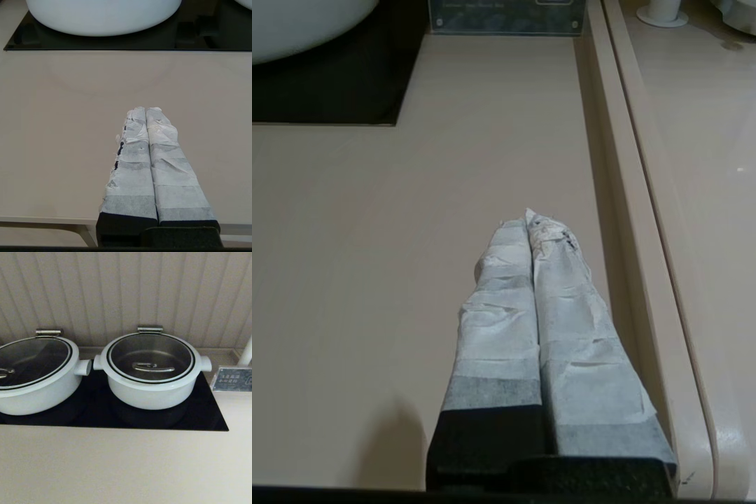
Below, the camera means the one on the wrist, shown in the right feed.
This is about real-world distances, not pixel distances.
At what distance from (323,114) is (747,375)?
0.34 m

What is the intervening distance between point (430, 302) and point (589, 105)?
0.732 feet

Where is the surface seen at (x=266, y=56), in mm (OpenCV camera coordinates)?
(-213, -175, 394)

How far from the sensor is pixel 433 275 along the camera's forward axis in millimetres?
254

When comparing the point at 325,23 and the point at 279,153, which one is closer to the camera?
the point at 279,153

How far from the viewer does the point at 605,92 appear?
35.3 centimetres

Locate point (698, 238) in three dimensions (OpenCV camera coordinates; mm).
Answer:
(120, -8, 278)

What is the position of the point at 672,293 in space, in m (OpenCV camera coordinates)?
(0.086, 0.021, 0.230)

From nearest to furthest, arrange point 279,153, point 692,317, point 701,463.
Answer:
point 701,463 < point 692,317 < point 279,153

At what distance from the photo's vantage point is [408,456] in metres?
0.19

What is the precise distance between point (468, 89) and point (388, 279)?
7.94 inches

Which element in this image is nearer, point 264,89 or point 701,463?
point 701,463

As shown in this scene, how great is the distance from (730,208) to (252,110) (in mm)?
364

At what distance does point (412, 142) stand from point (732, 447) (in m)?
0.27

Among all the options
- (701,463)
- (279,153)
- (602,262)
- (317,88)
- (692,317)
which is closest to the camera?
(701,463)

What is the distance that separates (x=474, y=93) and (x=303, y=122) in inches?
5.48

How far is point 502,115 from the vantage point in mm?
355

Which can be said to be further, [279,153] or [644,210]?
[279,153]

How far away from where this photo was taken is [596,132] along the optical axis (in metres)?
0.34

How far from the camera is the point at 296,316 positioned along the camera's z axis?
0.767ft

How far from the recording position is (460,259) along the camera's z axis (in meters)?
0.26

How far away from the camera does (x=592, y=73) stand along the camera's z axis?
393 mm

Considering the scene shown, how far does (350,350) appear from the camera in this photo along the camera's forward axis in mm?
222
